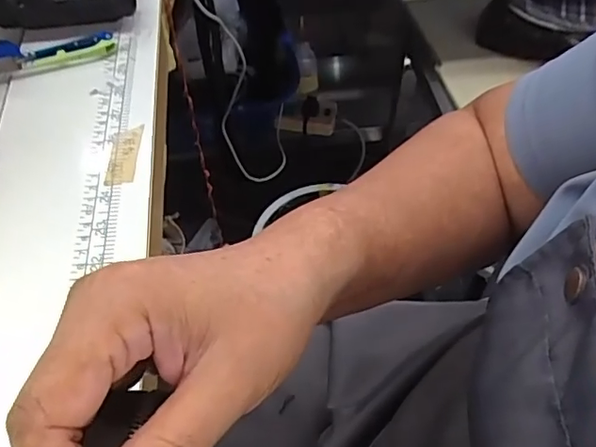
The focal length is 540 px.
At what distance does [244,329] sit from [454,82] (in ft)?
2.51

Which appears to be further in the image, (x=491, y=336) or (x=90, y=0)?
(x=90, y=0)

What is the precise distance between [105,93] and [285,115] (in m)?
0.69

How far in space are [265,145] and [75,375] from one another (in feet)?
3.17

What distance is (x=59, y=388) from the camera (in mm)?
149

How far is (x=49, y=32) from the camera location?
447 mm

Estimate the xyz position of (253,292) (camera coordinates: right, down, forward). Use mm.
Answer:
(-15, 23, 181)

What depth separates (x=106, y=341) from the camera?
0.16 meters

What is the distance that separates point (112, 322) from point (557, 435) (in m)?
0.16

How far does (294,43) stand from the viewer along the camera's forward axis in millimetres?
1057

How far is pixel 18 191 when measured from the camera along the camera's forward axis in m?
0.35

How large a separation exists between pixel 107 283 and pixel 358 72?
3.868 ft

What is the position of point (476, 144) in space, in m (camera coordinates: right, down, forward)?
(0.105, -0.046, 0.318)

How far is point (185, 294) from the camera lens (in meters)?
0.17

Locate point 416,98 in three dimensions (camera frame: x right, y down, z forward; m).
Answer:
(0.227, -0.236, 1.038)

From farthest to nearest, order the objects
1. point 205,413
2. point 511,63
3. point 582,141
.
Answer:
point 511,63 → point 582,141 → point 205,413

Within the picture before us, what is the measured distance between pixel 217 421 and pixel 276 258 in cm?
6.0

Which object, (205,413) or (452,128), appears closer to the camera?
(205,413)

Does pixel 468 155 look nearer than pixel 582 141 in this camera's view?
No

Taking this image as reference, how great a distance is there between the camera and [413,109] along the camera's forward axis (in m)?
1.07

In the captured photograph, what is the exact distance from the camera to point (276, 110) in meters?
1.00

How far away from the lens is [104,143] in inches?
14.60

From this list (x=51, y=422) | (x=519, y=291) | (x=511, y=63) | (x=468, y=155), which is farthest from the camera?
(x=511, y=63)
